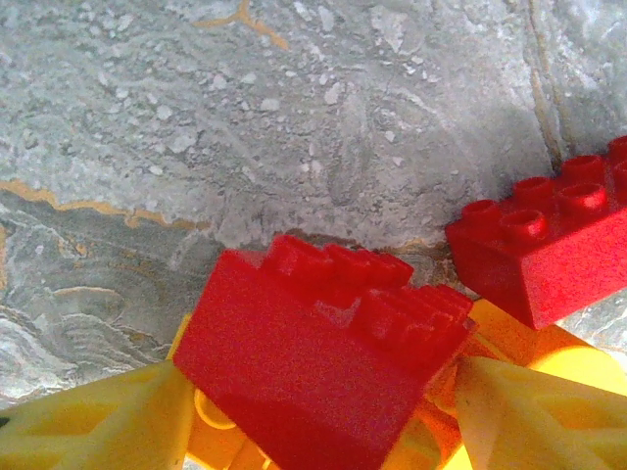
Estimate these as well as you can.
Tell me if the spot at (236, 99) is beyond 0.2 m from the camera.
No
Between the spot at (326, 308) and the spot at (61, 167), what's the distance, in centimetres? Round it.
Roughly 7 cm
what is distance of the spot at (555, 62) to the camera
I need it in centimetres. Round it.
Roughly 10 cm
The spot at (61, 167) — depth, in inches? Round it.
Roughly 3 in
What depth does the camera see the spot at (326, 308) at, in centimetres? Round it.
Roughly 7 cm
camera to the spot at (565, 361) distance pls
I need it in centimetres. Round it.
Roughly 9 cm
